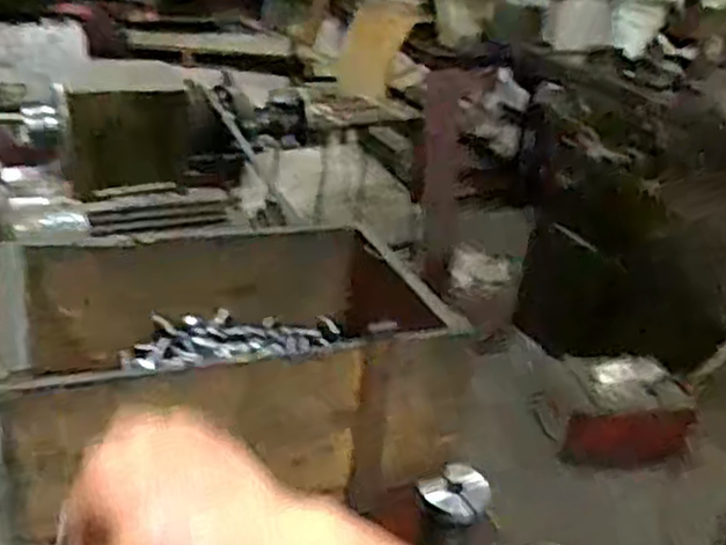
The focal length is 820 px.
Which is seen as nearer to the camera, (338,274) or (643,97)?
(338,274)

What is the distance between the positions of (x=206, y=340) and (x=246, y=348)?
3.8 cm

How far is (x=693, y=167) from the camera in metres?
2.12

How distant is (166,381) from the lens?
1.905 feet

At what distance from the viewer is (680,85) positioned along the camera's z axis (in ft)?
7.00

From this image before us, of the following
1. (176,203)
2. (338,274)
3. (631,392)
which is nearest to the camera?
(338,274)

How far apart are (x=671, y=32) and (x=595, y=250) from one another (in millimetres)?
660

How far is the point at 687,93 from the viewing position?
2.11 metres

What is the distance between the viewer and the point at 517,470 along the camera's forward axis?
2.24 metres

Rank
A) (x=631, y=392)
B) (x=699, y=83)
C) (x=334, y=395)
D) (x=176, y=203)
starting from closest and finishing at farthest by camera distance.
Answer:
(x=334, y=395), (x=176, y=203), (x=699, y=83), (x=631, y=392)

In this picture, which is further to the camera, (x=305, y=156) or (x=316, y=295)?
(x=305, y=156)

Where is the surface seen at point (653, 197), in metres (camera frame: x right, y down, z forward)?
(0.798, -0.205, 2.268)

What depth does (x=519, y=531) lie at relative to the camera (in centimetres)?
219.9

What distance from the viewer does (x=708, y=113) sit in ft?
6.68

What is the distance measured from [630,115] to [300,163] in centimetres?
92.1

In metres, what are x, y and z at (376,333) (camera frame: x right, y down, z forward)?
(0.011, 0.047, 0.627)

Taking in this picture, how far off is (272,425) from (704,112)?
175.9cm

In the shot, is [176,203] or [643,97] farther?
[643,97]

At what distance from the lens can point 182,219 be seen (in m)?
1.01

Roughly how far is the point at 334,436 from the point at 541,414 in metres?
1.64

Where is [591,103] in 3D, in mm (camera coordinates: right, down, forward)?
(653, -481, 2380)

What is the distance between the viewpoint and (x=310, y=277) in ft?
2.76

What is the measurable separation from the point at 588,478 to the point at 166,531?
78.31 inches
